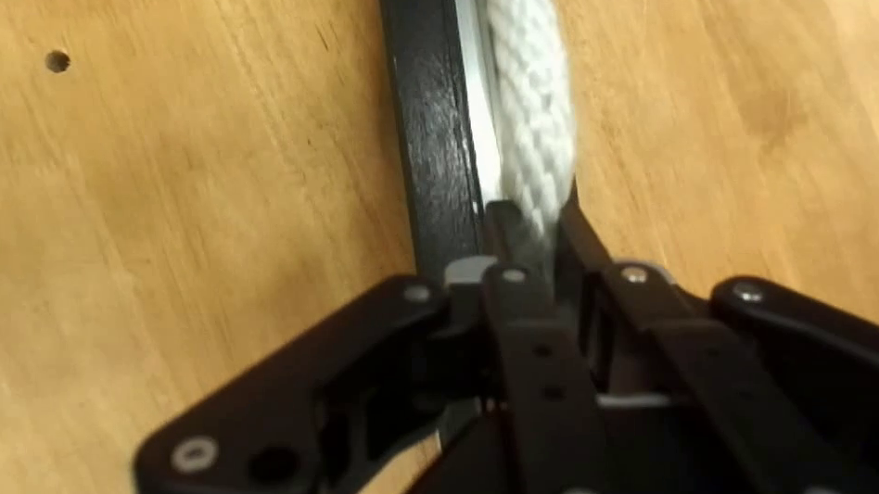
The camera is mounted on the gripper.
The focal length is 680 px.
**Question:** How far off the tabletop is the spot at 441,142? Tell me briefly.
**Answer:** Its height is 6 cm.

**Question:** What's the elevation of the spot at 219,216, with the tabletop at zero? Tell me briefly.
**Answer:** It's 0 cm up.

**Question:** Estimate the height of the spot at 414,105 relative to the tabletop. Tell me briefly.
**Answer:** Its height is 6 cm.

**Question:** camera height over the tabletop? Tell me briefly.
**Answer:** The camera is at 31 cm.

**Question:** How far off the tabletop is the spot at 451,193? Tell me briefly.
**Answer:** It's 6 cm up.

